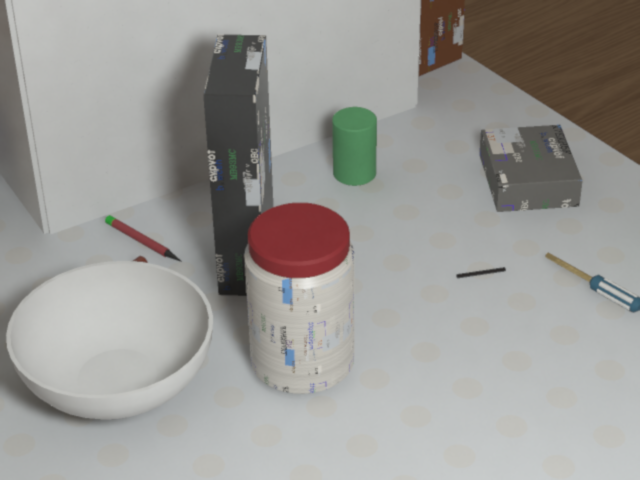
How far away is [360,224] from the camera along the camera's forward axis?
1219 millimetres

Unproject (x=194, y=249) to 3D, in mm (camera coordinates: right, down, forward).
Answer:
(-102, 8, 1196)

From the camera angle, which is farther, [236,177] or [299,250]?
[236,177]

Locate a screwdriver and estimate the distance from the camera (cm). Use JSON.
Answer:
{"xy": [603, 286], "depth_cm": 113.3}

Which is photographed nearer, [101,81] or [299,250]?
[299,250]

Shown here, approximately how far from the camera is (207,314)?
1056 mm

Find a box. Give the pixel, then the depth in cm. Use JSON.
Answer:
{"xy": [237, 150], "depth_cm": 106.2}

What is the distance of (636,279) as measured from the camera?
45.60 inches

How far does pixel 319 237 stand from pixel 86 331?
0.696 ft

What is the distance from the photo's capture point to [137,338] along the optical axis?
1.104 meters

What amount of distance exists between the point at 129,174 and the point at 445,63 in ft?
1.167

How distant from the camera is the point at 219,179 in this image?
1.080 metres

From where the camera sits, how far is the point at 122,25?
1.141 metres

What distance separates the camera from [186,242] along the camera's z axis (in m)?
1.204

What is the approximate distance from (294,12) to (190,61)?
3.92 inches

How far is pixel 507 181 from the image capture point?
1.215 m

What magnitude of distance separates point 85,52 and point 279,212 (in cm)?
22.6

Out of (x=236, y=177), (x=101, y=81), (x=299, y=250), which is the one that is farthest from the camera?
(x=101, y=81)

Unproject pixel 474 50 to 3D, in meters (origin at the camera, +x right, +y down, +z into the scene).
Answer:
(0.313, -0.383, 2.966)
